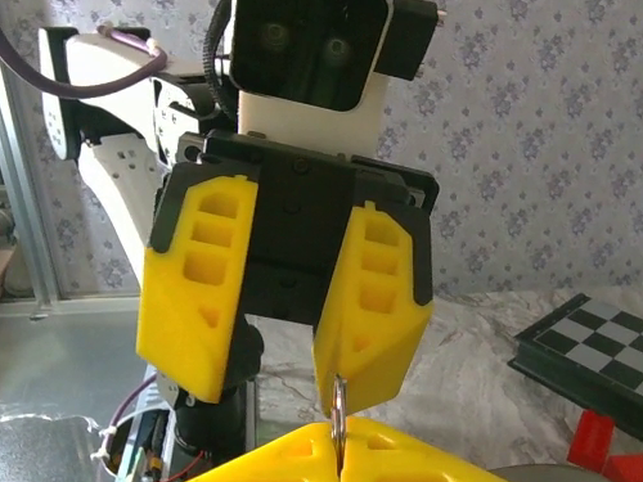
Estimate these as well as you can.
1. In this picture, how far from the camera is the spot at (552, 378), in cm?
57.9 cm
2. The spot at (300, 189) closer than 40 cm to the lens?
Yes
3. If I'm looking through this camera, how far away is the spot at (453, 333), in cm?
68.7 cm
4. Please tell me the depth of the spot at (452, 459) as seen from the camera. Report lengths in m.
0.074 m
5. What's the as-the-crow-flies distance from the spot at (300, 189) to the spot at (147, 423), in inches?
17.7 in
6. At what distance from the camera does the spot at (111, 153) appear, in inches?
18.1 in
